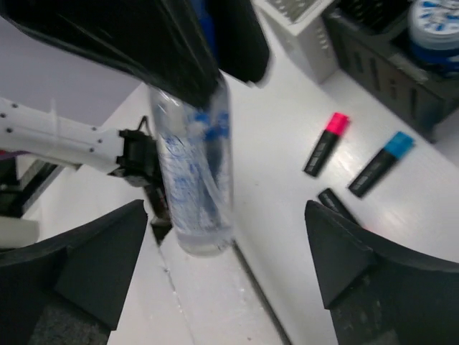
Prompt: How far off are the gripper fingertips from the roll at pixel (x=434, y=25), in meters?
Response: 0.258 m from the fingertips.

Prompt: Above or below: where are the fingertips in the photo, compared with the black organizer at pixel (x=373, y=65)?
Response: In the photo, the fingertips are below the black organizer at pixel (x=373, y=65).

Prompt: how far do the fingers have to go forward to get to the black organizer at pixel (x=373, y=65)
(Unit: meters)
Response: Close to 0.236 m.

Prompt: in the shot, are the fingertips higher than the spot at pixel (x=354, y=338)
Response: Yes.

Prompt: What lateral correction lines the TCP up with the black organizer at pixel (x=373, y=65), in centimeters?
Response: Around 17.1 cm right.

